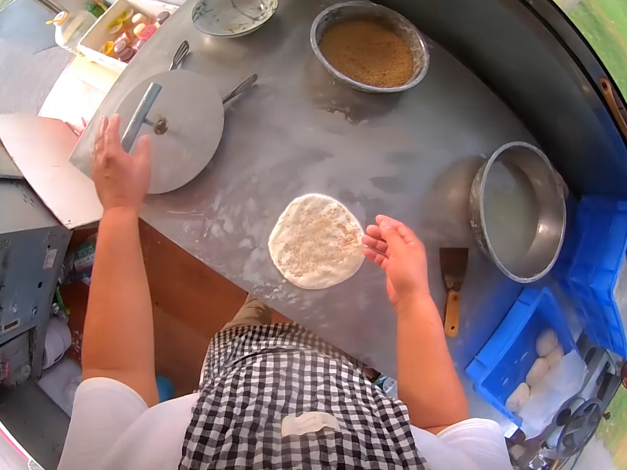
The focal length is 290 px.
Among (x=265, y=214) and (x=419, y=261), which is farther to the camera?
(x=265, y=214)

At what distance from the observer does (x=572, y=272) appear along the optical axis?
20.73 inches

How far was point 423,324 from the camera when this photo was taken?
36.0 cm

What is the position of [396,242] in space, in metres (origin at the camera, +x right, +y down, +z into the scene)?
(0.120, 0.009, 0.406)

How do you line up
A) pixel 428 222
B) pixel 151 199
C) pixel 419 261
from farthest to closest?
pixel 428 222 > pixel 151 199 > pixel 419 261

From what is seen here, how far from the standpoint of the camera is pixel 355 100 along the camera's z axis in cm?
51.8

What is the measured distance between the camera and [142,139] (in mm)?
362

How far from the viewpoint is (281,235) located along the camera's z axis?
51.2 centimetres

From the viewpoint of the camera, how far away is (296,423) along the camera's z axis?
0.209 metres

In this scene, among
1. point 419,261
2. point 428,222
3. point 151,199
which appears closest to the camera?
point 419,261

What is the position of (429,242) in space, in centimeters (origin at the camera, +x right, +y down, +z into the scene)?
(23.4, 1.0, 54.6)

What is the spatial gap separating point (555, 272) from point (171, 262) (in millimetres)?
1638

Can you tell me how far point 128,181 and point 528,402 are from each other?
3.655 feet

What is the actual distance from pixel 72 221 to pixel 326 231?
839 millimetres

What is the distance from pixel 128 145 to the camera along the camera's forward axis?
38.0 cm

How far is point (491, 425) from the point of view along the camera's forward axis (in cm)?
25.5

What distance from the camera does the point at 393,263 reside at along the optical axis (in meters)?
0.397

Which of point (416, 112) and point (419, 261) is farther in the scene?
point (416, 112)

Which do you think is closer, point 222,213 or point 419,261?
point 419,261

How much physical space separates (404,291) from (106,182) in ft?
1.447

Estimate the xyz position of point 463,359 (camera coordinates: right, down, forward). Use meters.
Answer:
(0.366, 0.286, 0.577)

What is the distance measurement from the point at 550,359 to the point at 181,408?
96.2 centimetres

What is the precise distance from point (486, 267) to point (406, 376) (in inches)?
13.73
